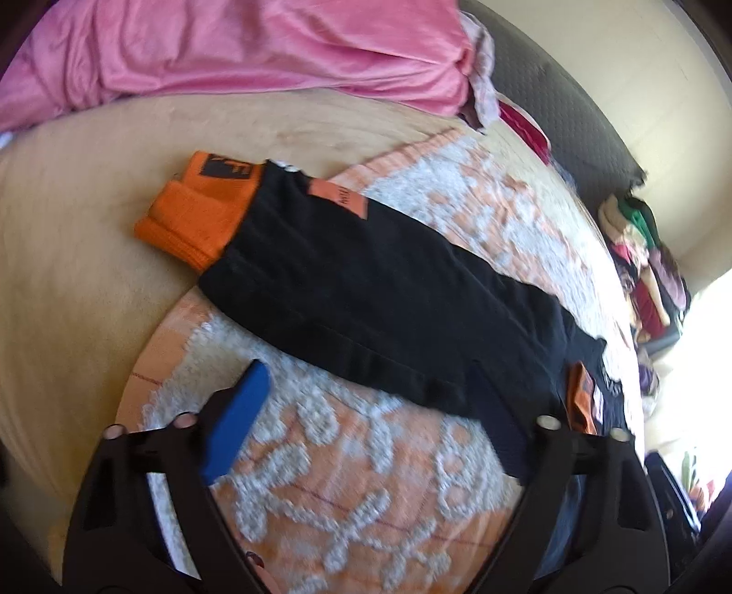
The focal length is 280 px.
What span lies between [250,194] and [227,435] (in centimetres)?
12.5

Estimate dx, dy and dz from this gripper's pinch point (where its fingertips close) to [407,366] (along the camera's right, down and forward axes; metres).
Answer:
(0.023, 0.005, 0.016)

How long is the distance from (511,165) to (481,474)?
0.69 m

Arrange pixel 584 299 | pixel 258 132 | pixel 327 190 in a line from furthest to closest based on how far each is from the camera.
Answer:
pixel 584 299 > pixel 258 132 > pixel 327 190

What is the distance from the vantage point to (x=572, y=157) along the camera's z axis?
1.37m

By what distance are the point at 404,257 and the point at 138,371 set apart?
6.47 inches

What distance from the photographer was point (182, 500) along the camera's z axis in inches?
1.55

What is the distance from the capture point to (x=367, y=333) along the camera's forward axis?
0.469 feet

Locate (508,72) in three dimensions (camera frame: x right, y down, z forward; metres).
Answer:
(0.935, -1.428, 1.243)

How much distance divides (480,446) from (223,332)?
163 mm

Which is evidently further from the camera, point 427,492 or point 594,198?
point 594,198

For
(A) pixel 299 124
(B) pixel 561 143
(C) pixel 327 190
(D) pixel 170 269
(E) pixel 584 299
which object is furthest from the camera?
(B) pixel 561 143

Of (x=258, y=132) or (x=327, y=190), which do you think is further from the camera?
(x=258, y=132)

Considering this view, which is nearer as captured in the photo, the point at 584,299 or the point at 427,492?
the point at 427,492

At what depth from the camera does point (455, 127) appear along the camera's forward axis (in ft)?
1.60

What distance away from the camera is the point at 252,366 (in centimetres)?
10.0

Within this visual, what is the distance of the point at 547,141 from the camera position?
3.654 ft

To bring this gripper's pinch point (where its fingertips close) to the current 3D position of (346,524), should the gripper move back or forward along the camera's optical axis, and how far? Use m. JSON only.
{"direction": "back", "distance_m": 0.035}

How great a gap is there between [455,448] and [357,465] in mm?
64

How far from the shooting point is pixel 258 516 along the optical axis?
84 mm

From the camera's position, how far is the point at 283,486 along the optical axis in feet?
0.31

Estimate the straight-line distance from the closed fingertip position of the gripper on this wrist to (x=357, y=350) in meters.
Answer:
0.009

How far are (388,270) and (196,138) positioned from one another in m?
0.18

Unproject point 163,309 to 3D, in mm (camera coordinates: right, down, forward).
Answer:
(-93, 8, 106)

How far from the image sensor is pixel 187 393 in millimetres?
94

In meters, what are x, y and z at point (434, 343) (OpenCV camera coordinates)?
(0.041, 0.031, 0.162)

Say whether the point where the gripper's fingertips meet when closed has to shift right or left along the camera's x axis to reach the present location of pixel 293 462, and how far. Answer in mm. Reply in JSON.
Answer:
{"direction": "left", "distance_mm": 30}
